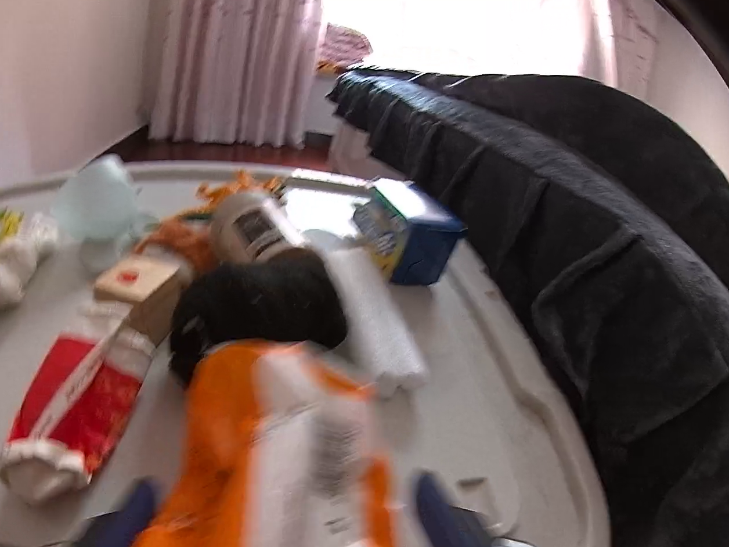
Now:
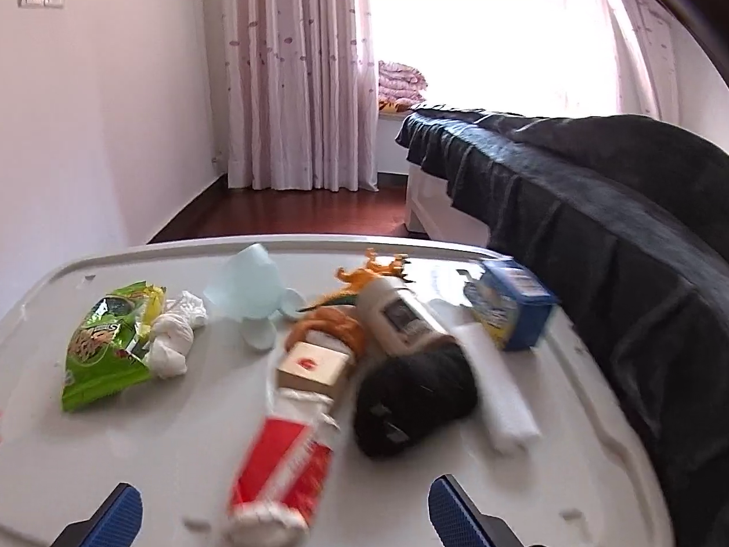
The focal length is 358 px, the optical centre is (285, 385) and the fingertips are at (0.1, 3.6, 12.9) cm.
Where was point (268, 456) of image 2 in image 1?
[49, 382]
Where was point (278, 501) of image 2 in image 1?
[48, 436]
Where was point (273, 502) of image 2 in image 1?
[44, 438]
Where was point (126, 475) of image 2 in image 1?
out of view
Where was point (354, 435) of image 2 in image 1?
[170, 362]
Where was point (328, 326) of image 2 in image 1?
[169, 240]
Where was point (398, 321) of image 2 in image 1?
[251, 234]
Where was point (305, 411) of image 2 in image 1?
[99, 327]
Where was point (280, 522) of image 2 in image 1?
[44, 462]
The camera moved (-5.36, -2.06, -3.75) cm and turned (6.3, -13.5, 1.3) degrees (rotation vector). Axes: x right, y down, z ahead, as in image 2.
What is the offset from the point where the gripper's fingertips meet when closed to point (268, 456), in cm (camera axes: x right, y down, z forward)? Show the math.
Same point in image 1: (49, 382)
Lens distortion: too large to triangulate
Depth by eye ≈ 17.1 cm
Right of the camera = (x − centre x) × depth ÷ focal length = (268 − 285) × 17.1 ÷ 358 = -0.8 cm
Down from the camera = (y − centre y) × depth ÷ focal length = (456 − 385) × 17.1 ÷ 358 = 3.4 cm
Offset = (right, down, depth) − fingertips = (-0.8, 3.4, 17.1) − (0.1, 3.6, 12.9) = (-0.9, -0.2, 4.2) cm
Would closing now pinch that exact spot? no
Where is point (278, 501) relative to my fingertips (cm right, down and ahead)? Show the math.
Same point in image 1: (48, 436)
Lens distortion: too large to triangulate
Depth by eye ≈ 15.9 cm
Right of the camera ≈ -0.4 cm
Down from the camera ≈ 5.3 cm
Offset = (right, down, depth) − fingertips = (-0.4, 5.3, 15.9) − (0.1, 3.6, 12.9) = (-0.5, 1.7, 3.0) cm
Would closing now pinch that exact spot? no
